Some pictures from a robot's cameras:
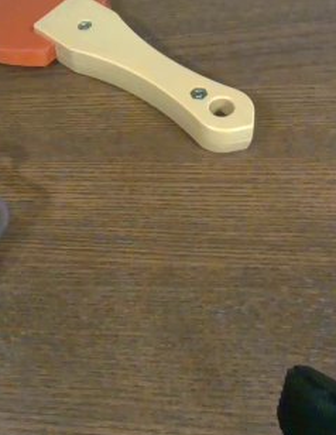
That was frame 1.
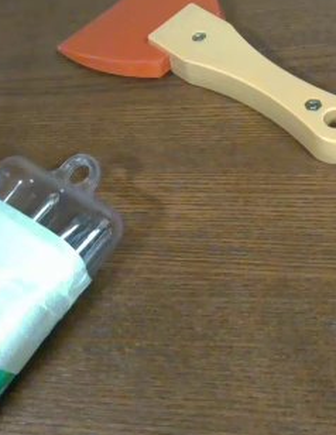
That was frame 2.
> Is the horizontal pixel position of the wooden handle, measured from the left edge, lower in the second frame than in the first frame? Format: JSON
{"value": "no"}
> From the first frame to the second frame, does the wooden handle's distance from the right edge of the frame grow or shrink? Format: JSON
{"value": "shrink"}
